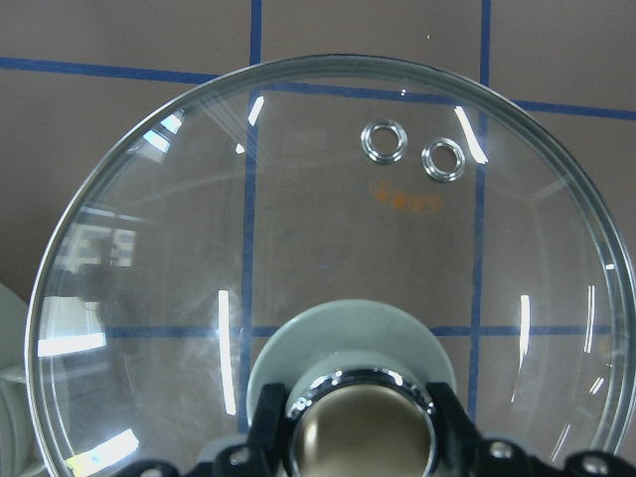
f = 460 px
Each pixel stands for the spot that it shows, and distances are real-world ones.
**Question:** How far is the point at [34, 459] to the point at [459, 193]?
**Answer:** around 414 mm

**Question:** depth of the point at [15, 245]
**Answer:** around 406 mm

**Question:** Is it the point at [459, 193] or the point at [550, 161] that's closer to the camera?
**Answer:** the point at [550, 161]

**Question:** Between the point at [550, 161] and the point at [323, 27], how far is it?
**Answer:** around 311 mm

**Question:** Is it the point at [104, 361] or the point at [335, 47] that's closer to the camera?
**Answer:** the point at [104, 361]

